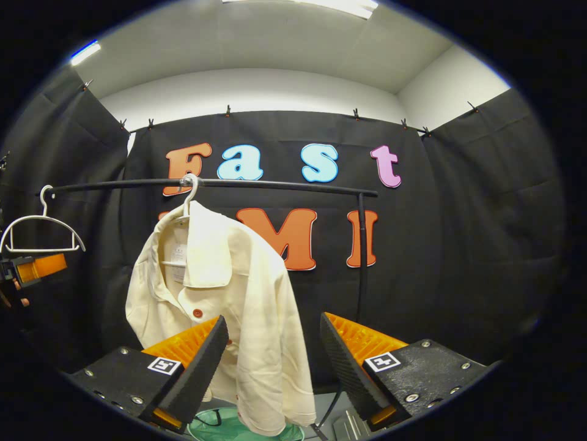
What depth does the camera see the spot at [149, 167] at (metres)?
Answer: 0.978
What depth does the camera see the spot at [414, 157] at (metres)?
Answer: 1.074
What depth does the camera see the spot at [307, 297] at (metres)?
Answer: 0.883
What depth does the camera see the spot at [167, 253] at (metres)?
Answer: 0.373
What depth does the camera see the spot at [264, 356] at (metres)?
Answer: 0.220
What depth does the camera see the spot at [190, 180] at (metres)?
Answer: 0.357
